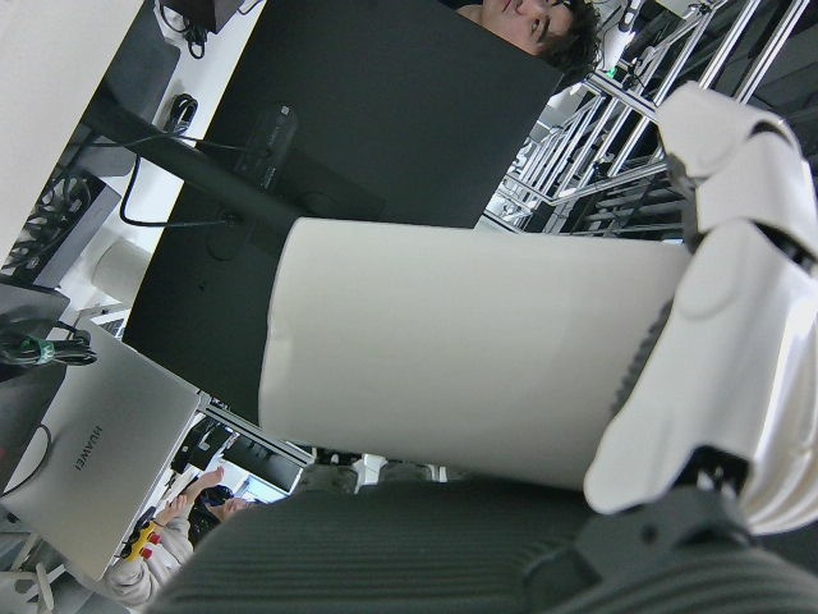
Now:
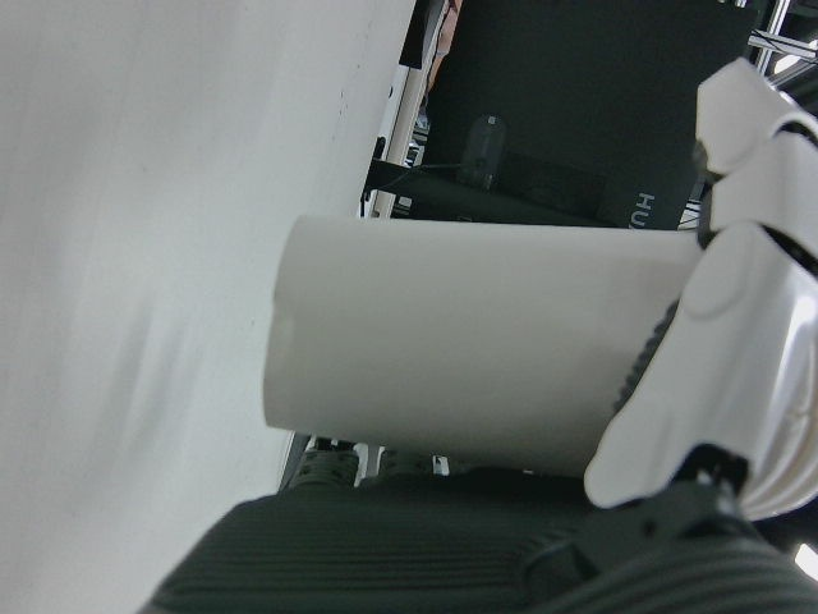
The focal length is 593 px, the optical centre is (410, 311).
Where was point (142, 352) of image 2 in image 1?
out of view
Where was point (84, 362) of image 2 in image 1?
out of view
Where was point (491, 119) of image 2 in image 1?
[284, 109]
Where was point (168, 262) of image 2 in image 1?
out of view
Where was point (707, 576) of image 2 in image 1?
on the gripper
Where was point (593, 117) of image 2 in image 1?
[384, 136]
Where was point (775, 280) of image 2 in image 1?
moved
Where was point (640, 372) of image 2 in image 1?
on the gripper
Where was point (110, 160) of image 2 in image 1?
out of view
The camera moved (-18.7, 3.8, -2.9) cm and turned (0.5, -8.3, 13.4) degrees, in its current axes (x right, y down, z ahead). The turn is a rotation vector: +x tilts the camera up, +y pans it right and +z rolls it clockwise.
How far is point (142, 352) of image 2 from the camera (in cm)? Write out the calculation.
Match in image 1: out of view, so can't triangulate
Depth by eye ≈ 24.3 cm
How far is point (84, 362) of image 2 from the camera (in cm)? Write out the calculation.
Match in image 1: out of view, so can't triangulate
Depth by eye ≈ 20.6 cm
